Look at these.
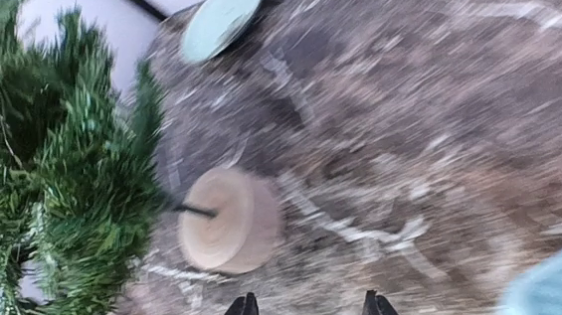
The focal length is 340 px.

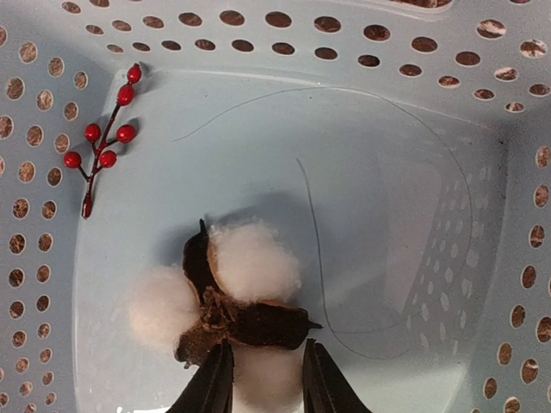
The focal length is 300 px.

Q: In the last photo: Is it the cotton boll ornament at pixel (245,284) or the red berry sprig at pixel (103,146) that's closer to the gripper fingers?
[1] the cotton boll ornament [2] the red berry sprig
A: [1] the cotton boll ornament
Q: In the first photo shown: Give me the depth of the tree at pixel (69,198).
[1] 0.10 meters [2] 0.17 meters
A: [2] 0.17 meters
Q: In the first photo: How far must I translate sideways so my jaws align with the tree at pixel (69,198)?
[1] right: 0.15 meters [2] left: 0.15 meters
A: [2] left: 0.15 meters
